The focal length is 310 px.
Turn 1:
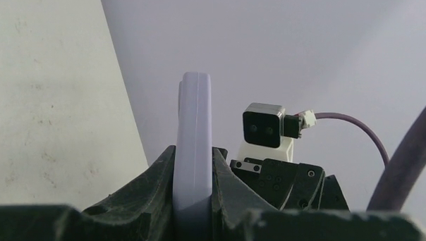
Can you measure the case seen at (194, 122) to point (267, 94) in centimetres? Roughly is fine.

It's about 70 cm.

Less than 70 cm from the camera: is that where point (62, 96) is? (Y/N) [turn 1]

Y

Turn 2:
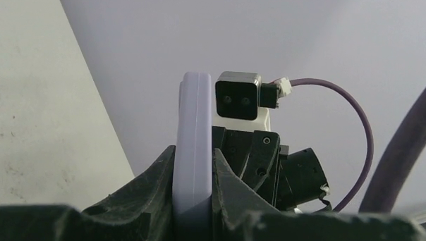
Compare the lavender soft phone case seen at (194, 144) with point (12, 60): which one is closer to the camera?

The closer one is the lavender soft phone case seen at (194, 144).

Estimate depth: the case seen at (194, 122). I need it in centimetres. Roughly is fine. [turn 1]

Roughly 11 cm.

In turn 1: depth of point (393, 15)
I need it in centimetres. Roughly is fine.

Around 75 cm.

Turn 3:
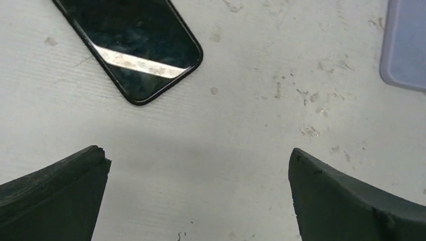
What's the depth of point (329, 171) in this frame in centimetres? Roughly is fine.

About 11 cm from the camera.

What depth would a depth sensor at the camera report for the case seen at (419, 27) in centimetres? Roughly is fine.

It's 32 cm away.

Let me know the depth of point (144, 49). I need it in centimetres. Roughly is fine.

Roughly 24 cm.

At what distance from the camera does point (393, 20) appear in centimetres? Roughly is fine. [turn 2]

Roughly 74 cm.

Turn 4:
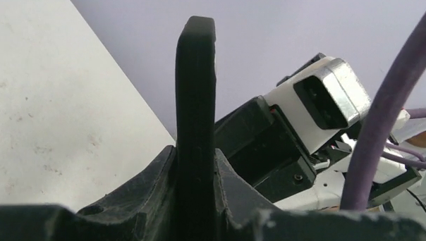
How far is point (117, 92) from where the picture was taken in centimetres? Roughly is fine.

Looks like 67 cm.

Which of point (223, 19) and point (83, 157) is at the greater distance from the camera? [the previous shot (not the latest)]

The farther one is point (223, 19).

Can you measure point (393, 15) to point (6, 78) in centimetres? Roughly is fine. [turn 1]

~82 cm

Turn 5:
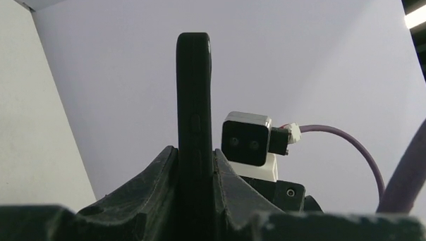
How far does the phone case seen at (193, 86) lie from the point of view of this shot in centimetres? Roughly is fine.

The camera is 9 cm from the phone case seen at (193, 86).

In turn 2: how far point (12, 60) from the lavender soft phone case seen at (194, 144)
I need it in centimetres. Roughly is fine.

roughly 50 cm

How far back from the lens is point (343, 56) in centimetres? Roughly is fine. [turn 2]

Roughly 76 cm from the viewpoint.

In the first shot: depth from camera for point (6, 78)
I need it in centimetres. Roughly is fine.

The depth is 39 cm.

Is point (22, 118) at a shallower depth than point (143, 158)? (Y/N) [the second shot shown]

Y

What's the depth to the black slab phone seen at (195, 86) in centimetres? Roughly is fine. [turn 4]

It's roughly 8 cm from the lens.

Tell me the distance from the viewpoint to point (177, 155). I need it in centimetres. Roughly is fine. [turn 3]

It's 26 cm away.

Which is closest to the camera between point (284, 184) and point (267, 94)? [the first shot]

Point (284, 184) is closer.

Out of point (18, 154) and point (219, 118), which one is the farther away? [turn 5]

I think point (219, 118).

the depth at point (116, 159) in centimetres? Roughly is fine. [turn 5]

75 cm or so.

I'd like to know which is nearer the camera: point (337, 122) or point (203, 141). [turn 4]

The closer one is point (203, 141).

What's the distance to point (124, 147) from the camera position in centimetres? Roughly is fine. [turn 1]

About 68 cm.

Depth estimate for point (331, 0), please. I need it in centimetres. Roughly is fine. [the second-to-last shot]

I'd estimate 70 cm.

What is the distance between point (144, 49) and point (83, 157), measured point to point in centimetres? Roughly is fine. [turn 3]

Roughly 14 cm in a straight line.

